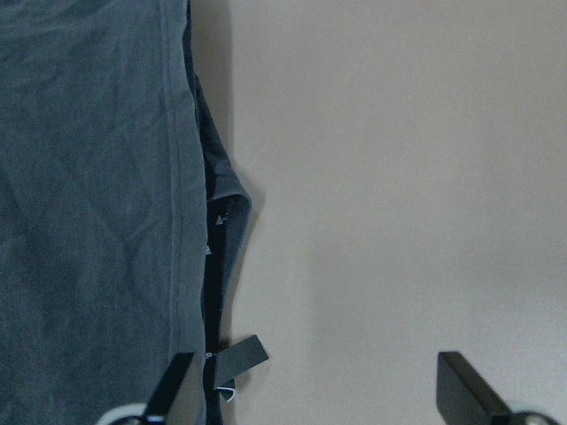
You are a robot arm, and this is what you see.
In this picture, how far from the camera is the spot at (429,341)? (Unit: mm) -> approx. 245 mm
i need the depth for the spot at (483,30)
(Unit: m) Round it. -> approx. 0.34 m
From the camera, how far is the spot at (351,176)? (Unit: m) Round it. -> approx. 0.29 m
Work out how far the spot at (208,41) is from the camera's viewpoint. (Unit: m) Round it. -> approx. 0.32 m
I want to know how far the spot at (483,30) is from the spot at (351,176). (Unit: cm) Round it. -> approx. 18 cm
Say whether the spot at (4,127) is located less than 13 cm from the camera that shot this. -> no
